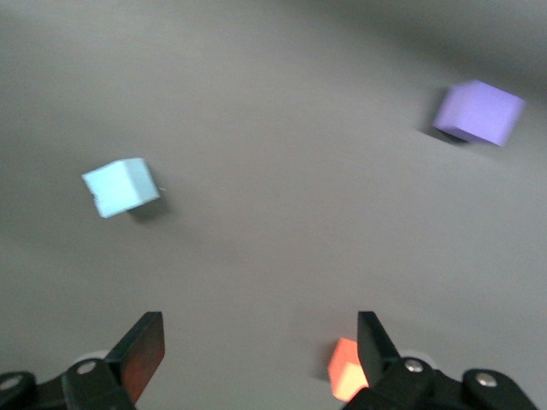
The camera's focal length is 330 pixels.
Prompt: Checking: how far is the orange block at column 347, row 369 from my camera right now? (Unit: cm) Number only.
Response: 47.8

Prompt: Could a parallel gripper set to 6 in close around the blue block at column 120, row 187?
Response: Yep.

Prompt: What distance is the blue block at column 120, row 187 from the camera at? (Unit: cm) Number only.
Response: 43.2

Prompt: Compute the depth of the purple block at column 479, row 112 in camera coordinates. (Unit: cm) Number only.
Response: 40.2

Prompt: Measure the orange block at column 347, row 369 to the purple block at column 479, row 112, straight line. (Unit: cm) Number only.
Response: 39.0

